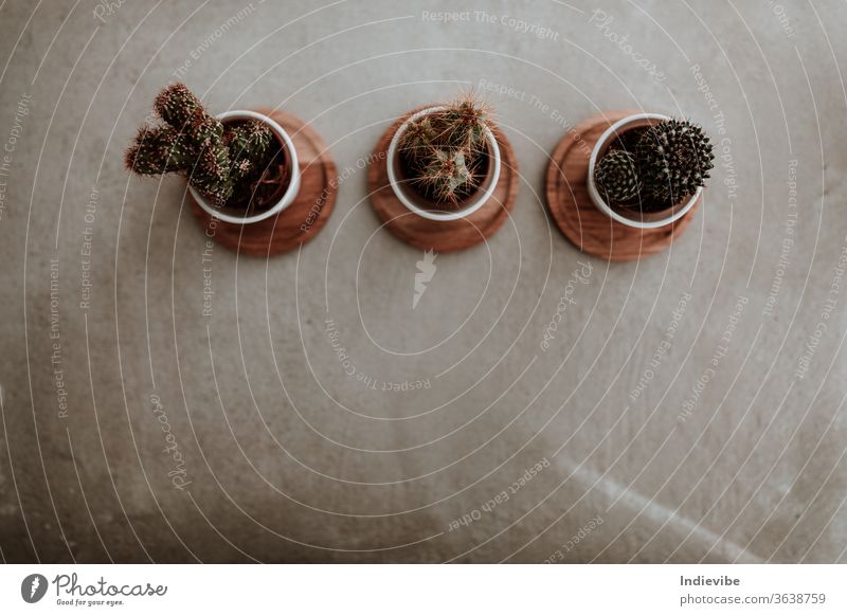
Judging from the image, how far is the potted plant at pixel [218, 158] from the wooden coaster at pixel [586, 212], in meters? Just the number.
0.229
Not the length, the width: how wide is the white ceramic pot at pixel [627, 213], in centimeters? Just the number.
6.9
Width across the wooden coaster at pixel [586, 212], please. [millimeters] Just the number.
94
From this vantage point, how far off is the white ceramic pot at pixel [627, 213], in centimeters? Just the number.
45.1
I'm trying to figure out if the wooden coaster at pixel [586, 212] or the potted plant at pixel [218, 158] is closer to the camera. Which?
potted plant
